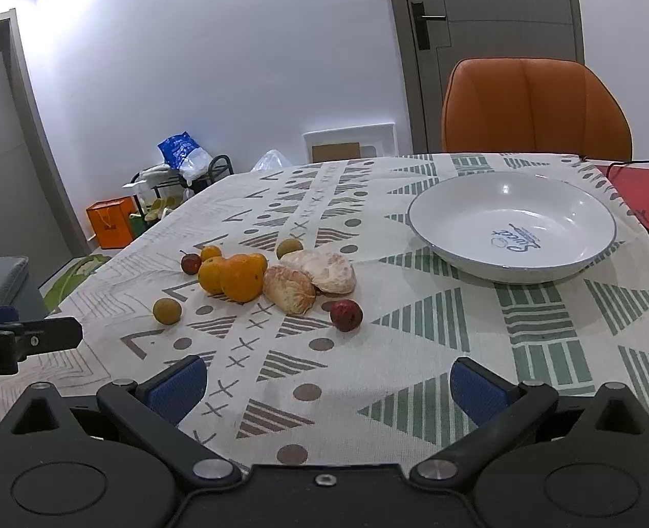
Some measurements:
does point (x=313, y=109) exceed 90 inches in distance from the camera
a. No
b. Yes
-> a
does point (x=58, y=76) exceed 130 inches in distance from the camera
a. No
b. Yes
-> a
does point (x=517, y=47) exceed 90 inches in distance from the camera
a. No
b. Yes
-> a
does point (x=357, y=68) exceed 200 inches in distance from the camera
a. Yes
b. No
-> b
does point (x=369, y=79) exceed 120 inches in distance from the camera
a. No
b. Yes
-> a
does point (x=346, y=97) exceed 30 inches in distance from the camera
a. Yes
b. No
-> a
